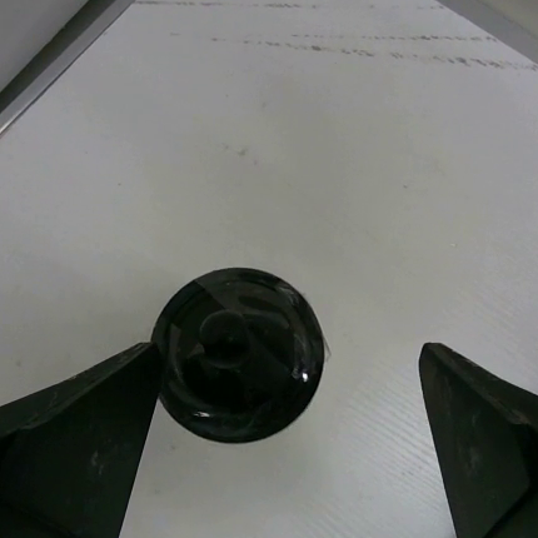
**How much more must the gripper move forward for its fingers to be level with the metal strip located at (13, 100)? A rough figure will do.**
21 centimeters

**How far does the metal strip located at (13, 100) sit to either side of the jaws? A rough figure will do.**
18 centimeters left

